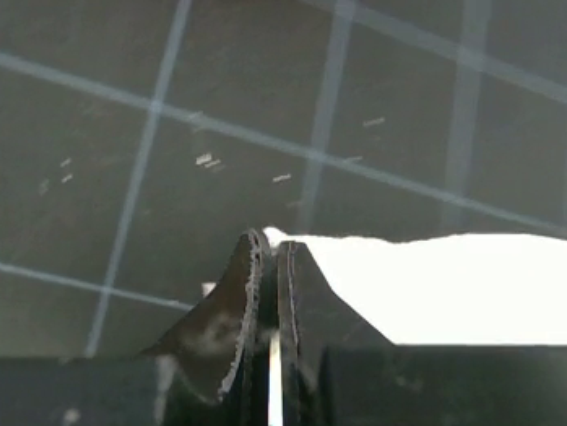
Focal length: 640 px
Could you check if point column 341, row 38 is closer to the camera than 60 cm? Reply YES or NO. YES
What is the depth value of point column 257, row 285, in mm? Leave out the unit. 114
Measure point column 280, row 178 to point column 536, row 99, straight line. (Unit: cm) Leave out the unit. 21.2
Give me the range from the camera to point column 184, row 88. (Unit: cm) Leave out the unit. 37.1
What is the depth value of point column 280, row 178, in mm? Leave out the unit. 385
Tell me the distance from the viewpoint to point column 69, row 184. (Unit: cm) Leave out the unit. 34.3
